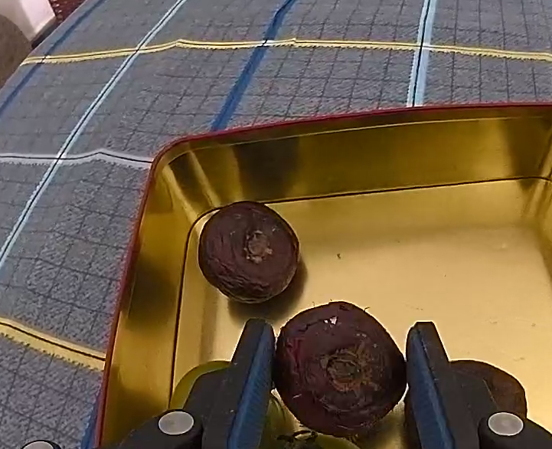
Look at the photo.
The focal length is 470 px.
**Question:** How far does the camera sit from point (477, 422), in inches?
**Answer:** The range from the camera to point (477, 422) is 2.8 inches.

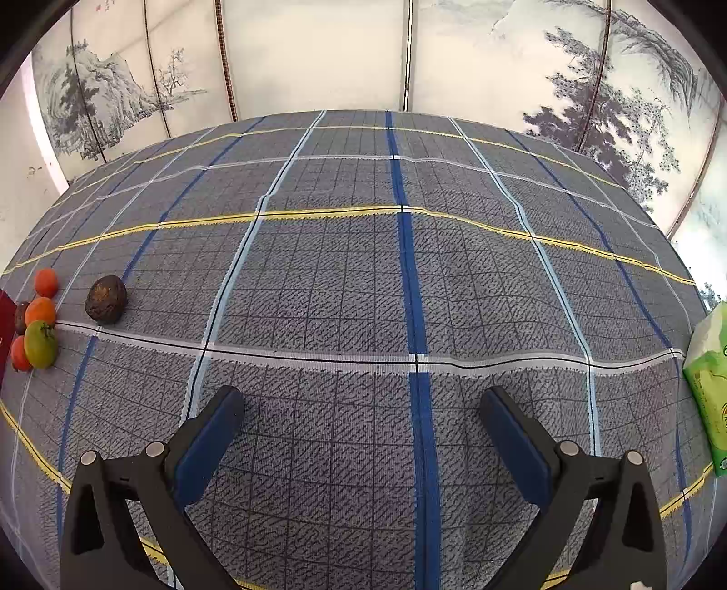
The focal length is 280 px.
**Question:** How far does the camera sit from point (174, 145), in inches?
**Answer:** The range from the camera to point (174, 145) is 13.9 inches.

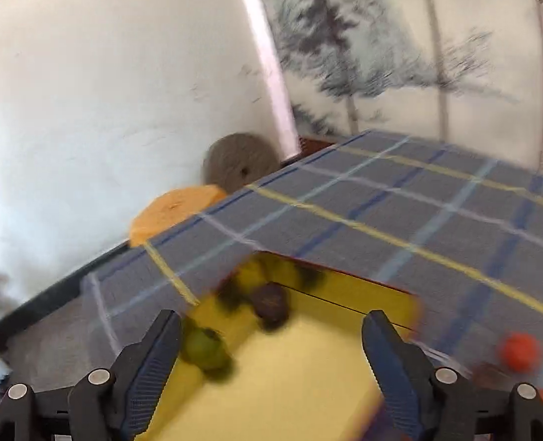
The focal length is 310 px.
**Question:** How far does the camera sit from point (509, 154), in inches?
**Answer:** The range from the camera to point (509, 154) is 28.4 inches.

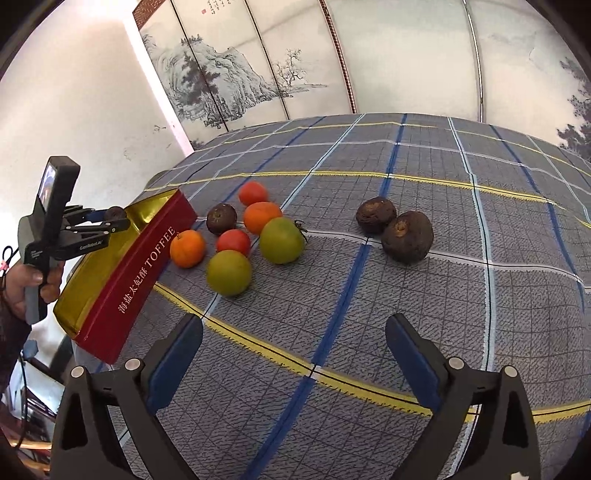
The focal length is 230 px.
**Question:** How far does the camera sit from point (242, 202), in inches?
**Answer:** The range from the camera to point (242, 202) is 10.2 inches.

